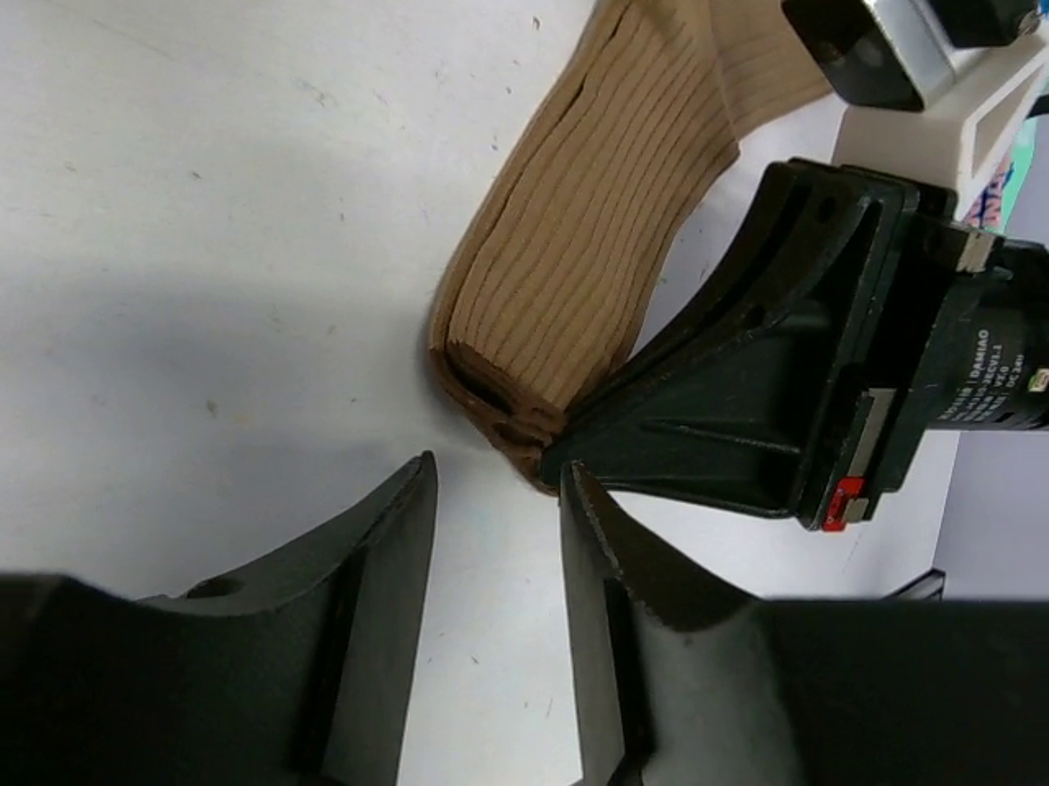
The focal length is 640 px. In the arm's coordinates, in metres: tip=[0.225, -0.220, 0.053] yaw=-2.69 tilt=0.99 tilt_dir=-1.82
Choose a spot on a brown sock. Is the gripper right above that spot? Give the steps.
Brown sock: pixel (667, 81)
Going straight down, the gripper lands at: (390, 437)
Gap right in the image ≈ 0.104 m
Gap up in the image ≈ 0.112 m
Image right, in the arm's axes = (cos(yaw), sin(yaw)) = (cos(-2.69), sin(-2.69)) = (-0.900, -0.436)
Image up, in the arm's axes = (-sin(yaw), cos(yaw)) = (0.436, -0.900)
Move = gap right · image right + gap up · image up = 0.104 · (-0.900, -0.436) + 0.112 · (0.436, -0.900) = (-0.045, -0.146) m
Goal = tip + move = (0.225, -0.220) + (-0.045, -0.146) = (0.180, -0.366) m
Length of the move = √((-0.045)² + (-0.146)²) = 0.153 m
Lined up (within 0.02 m)? 0.153 ≥ 0.02, so no
